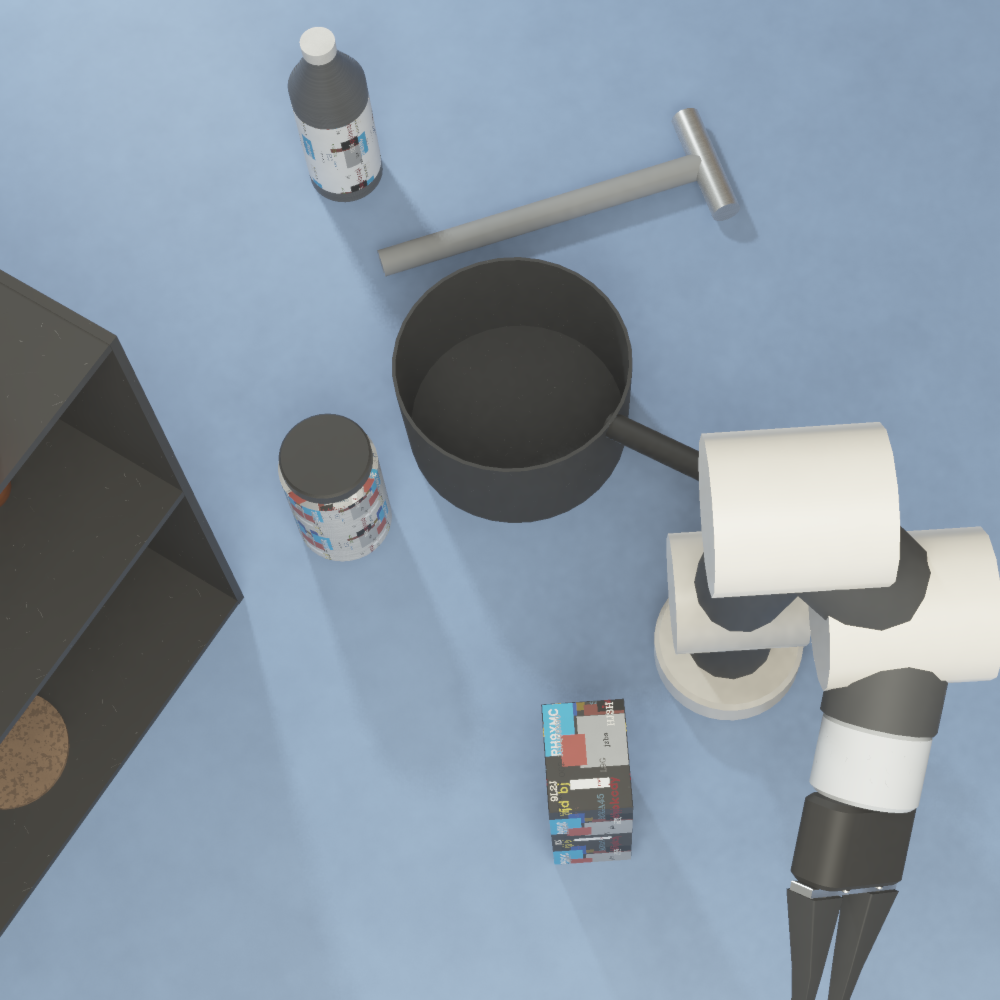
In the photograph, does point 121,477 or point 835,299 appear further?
point 835,299

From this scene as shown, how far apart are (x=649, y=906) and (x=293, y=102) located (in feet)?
2.456

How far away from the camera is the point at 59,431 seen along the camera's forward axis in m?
1.483

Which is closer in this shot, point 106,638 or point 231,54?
point 106,638

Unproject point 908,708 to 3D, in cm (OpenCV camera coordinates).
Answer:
(24.0, 12.2, 115.4)

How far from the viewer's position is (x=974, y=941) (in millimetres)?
1535

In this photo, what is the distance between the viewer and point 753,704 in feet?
5.206

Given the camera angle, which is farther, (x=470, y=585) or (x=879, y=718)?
(x=470, y=585)

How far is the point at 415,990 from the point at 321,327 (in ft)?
1.967

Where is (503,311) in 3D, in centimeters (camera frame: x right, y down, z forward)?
(0.3, -16.7, 174.3)

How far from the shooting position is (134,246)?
1.825 meters

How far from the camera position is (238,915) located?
1.573 m

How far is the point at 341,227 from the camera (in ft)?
5.978

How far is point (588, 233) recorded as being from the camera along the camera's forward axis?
1.806 meters

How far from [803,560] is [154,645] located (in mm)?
752

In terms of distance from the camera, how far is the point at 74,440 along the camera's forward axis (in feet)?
4.854

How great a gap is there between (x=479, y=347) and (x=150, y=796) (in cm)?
48.8
